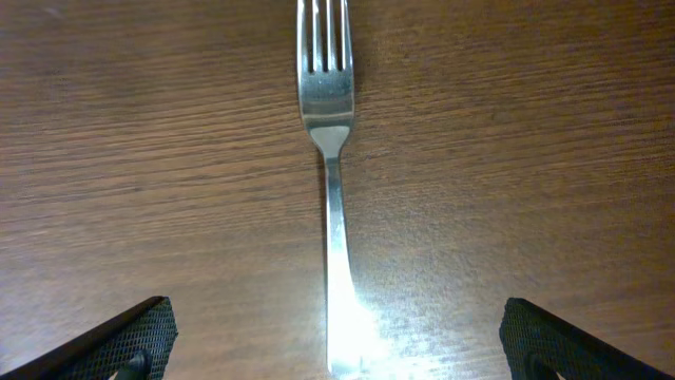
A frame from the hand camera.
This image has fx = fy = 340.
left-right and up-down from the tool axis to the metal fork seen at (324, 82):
left 1 cm, up 5 cm
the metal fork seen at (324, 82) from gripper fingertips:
10 cm
